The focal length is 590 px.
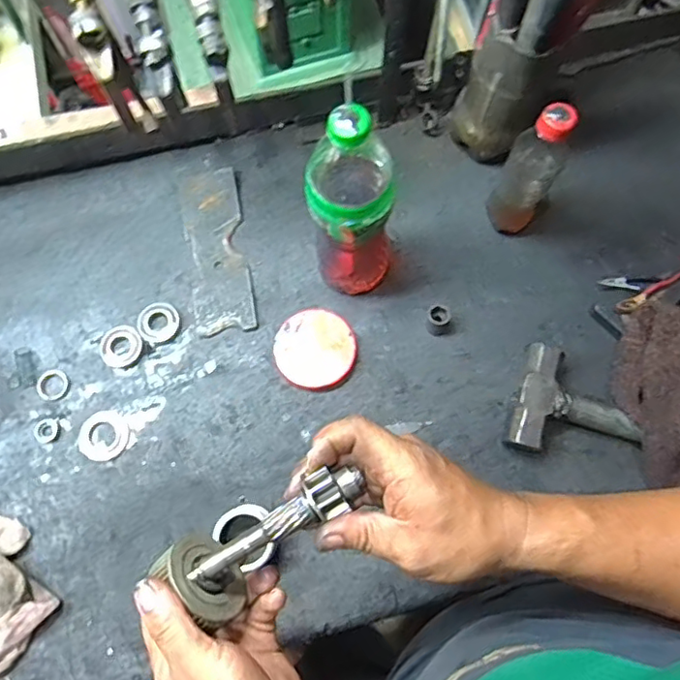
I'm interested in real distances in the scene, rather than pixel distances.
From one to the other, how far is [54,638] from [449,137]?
27.86 inches

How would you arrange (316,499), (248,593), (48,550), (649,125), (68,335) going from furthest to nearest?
(649,125)
(68,335)
(48,550)
(248,593)
(316,499)

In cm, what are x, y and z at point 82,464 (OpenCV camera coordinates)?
(-27.5, 13.3, 63.3)

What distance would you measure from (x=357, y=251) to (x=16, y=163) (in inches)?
16.95

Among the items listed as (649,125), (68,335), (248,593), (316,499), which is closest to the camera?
(316,499)

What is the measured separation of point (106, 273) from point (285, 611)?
0.431 m

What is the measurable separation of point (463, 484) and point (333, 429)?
9.0cm

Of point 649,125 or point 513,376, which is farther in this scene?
point 649,125

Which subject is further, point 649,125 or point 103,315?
point 649,125

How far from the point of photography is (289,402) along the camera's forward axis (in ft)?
2.135

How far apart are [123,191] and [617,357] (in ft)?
2.004

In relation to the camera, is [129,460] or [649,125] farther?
[649,125]

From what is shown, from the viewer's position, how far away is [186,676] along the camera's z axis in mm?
355

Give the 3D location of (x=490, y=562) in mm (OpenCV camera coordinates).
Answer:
(94, 139, 370)

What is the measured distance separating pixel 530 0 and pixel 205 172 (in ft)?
1.320

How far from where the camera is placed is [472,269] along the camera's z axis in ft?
2.266

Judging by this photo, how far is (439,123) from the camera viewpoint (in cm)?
73.6

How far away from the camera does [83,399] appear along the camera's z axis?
653mm

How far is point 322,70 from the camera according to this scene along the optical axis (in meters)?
0.839

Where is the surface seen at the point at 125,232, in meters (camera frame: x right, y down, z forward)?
(-0.261, -0.130, 0.719)

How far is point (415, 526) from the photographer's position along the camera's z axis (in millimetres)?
366

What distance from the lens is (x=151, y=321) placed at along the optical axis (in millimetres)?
672

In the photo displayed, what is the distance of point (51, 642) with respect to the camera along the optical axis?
58.4 centimetres
